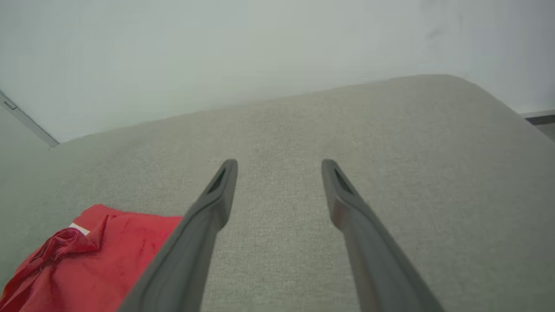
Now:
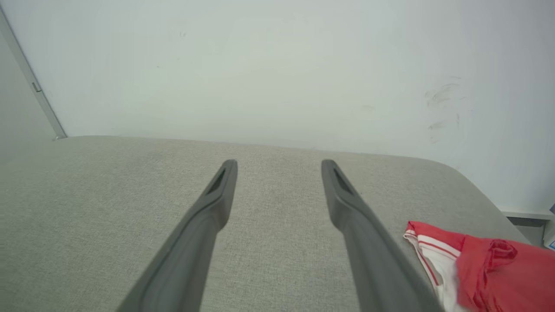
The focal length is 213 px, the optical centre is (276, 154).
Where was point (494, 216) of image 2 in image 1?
[510, 121]
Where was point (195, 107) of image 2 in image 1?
[167, 81]
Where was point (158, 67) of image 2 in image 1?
[114, 48]
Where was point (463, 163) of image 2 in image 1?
[472, 70]
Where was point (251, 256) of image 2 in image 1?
[240, 223]
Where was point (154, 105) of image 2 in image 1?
[126, 90]
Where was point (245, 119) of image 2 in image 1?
[222, 80]
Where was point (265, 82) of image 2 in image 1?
[230, 31]
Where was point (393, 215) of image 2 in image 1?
[391, 145]
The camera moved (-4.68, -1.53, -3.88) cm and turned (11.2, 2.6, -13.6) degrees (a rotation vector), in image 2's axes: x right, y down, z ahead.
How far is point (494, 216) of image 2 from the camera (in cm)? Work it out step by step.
Match in image 1: (510, 121)
Lens distortion: too large to triangulate
Estimated depth ≈ 33.9 cm
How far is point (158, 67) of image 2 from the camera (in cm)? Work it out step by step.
Match in image 1: (114, 48)
Lens distortion: too large to triangulate
Estimated depth ≈ 66.4 cm
